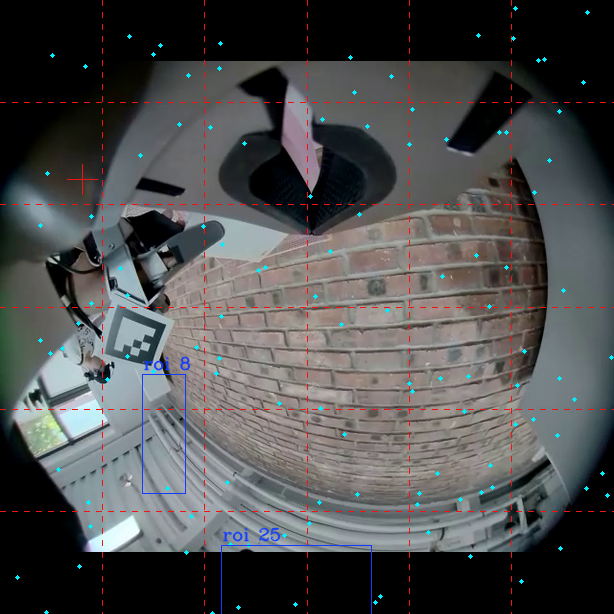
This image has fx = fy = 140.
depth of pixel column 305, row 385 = 411 mm
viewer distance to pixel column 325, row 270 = 336 mm
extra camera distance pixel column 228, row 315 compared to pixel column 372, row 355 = 173 mm
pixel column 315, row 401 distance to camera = 408 mm
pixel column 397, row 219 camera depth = 256 mm
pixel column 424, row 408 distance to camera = 284 mm
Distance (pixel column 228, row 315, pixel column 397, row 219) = 586 mm
